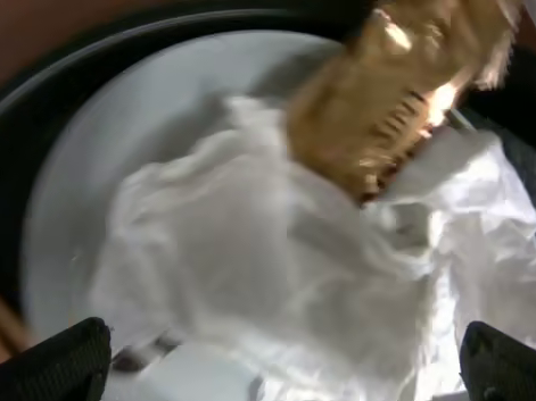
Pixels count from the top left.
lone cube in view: Nope.
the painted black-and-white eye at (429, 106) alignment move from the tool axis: Not in the image.
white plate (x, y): (83, 183)
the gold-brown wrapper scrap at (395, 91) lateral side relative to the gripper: Right.
